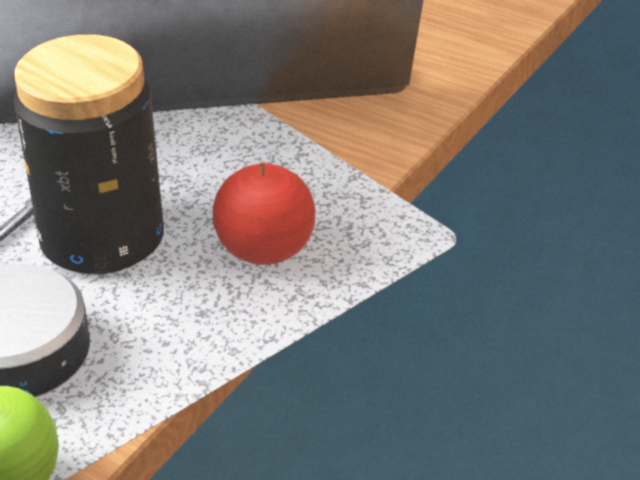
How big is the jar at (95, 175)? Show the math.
Real size ≈ 14.2 cm
Edge pixels: (72, 36), (111, 272)
Apparent size = √((111 − 72)² + (272 − 36)²) = 239 px
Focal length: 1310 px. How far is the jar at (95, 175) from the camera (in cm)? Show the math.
Depth = focal length × real size ÷ apparent size = 1310 × 14.2 ÷ 239 = 77.8 cm
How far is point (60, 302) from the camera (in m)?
0.730
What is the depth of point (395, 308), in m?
1.778
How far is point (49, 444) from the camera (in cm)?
64.5
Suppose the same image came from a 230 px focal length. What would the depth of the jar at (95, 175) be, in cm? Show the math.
Depth = focal length × real size ÷ apparent size = 230 × 14.2 ÷ 239 = 13.7 cm
